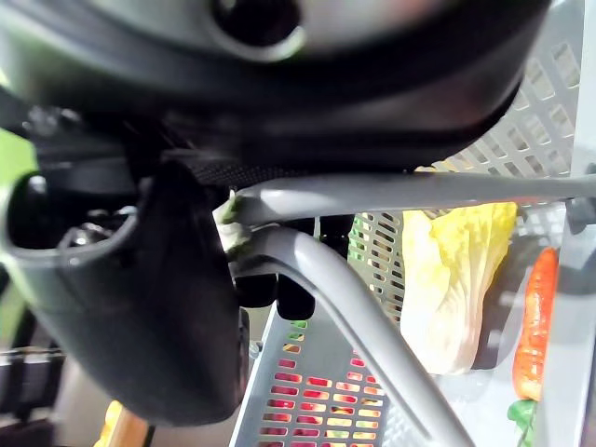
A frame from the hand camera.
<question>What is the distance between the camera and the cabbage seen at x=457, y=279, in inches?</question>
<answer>approx. 9.2 in</answer>
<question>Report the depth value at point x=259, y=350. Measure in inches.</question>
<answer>approx. 9.9 in</answer>
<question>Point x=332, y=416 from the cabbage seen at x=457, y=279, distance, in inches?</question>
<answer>approx. 6.9 in</answer>
